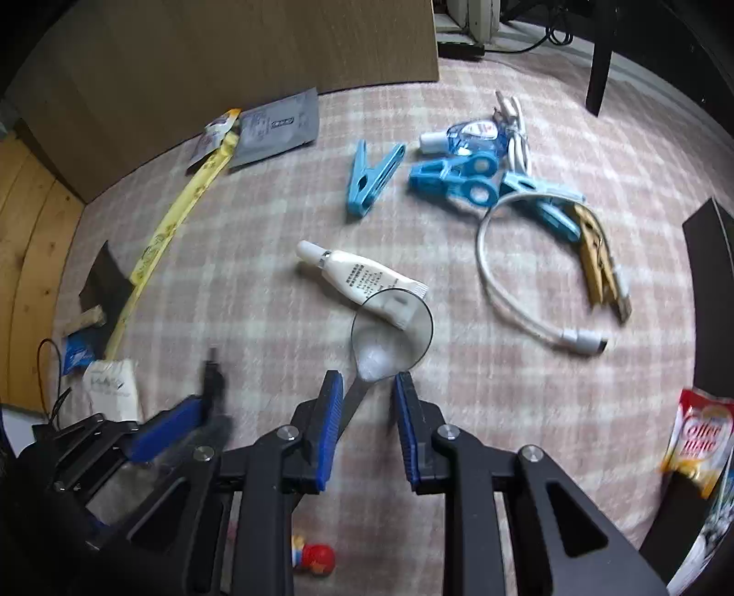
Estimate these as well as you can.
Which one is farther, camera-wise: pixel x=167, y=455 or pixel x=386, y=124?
pixel x=386, y=124
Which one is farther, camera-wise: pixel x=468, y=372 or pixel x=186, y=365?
pixel x=186, y=365
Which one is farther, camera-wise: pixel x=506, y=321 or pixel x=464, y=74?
pixel x=464, y=74
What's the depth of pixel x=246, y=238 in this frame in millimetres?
179 millimeters
